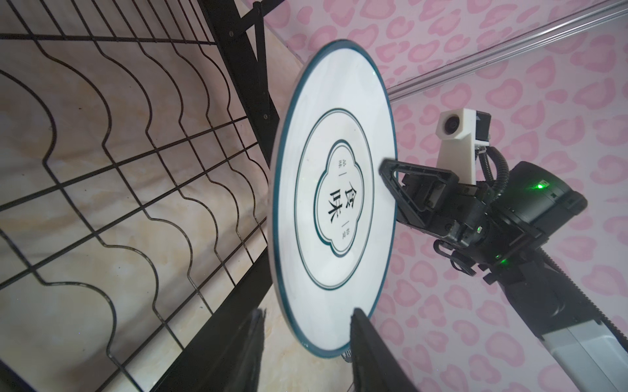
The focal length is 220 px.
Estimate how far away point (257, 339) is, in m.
0.082
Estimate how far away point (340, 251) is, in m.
0.177
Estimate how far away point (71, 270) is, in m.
0.161
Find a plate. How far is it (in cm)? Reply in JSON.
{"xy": [334, 207], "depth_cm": 16.5}
